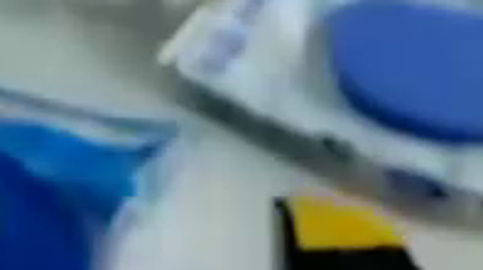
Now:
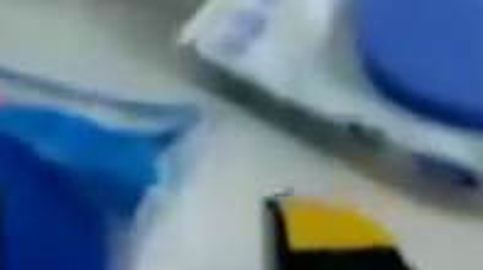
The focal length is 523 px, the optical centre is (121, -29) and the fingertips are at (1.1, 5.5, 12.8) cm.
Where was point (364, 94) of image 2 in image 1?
[338, 110]
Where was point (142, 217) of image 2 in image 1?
[119, 226]
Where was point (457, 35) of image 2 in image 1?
[432, 52]
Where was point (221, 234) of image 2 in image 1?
[200, 243]
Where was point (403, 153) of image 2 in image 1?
[374, 166]
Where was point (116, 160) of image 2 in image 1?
[99, 174]
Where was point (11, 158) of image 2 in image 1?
[0, 173]
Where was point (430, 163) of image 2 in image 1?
[401, 176]
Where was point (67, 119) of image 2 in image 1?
[54, 134]
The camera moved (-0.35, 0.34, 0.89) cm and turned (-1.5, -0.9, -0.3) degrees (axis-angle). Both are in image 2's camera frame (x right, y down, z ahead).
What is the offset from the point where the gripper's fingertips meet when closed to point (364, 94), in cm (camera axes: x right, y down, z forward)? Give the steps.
Match in image 1: (338, 110)
Lens distortion: too large to triangulate
Depth ≈ 17.0 cm
Right of the camera ≈ 8.7 cm
Down from the camera ≈ 4.4 cm
From the fingertips = (right, down, depth) − fingertips = (8.7, 4.4, 17.0) − (1.1, 5.5, 12.8) = (7.6, -1.1, 4.2) cm
Between the fingers? no
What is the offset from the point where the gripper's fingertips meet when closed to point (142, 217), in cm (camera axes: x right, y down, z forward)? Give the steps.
Match in image 1: (119, 226)
Lens distortion: too large to triangulate
Depth ≈ 12.3 cm
Right of the camera ≈ 0.5 cm
Down from the camera ≈ 6.3 cm
From the fingertips = (right, down, depth) − fingertips = (0.5, 6.3, 12.3) − (1.1, 5.5, 12.8) = (-0.6, 0.8, -0.5) cm
Between the fingers? yes
